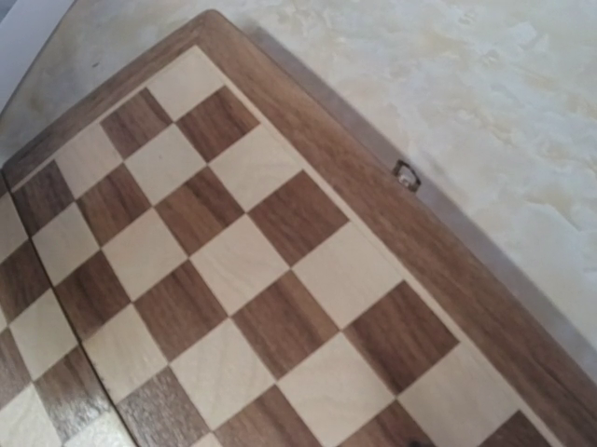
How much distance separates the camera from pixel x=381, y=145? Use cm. 22.0 cm
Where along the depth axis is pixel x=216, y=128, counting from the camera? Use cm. 21.1 cm
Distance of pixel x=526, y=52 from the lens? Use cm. 22.4 cm
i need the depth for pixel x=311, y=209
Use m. 0.188 m
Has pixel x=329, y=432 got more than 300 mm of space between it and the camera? no
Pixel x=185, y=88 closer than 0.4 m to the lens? yes
